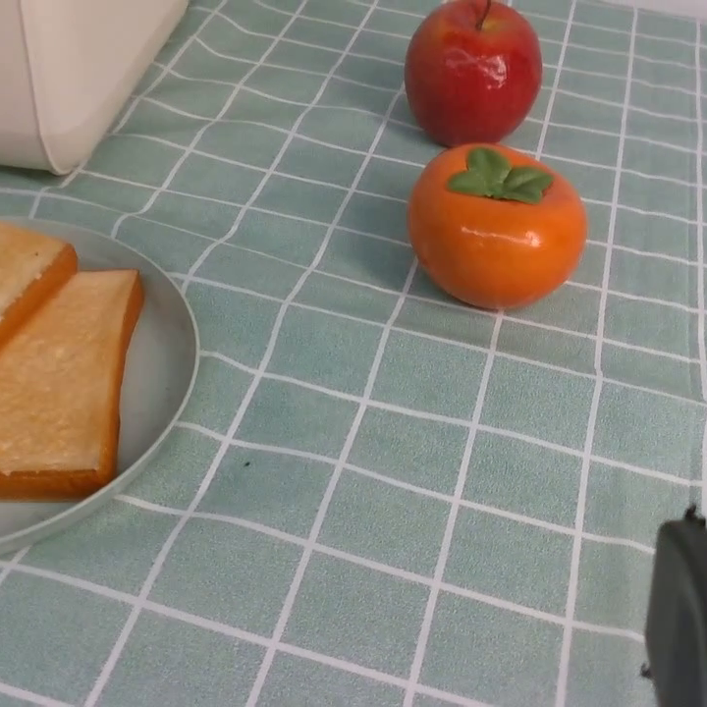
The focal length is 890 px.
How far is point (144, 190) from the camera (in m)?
0.485
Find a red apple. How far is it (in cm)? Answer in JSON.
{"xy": [473, 71], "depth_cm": 49.1}
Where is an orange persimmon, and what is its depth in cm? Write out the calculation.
Location: (496, 228)
Edges: (419, 178), (569, 277)
Apparent size = √((569 - 419)² + (277 - 178)²) = 180 px
Actual size ≈ 8.4 cm
Depth = focal length · actual size / apparent size = 890 · 8.4 / 180 = 41.5 cm
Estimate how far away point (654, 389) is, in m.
0.402
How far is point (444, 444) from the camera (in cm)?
37.2
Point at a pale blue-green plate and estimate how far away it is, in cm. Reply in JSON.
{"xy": [161, 364], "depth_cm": 38.6}
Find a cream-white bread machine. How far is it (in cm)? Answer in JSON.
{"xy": [0, 69], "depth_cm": 41.8}
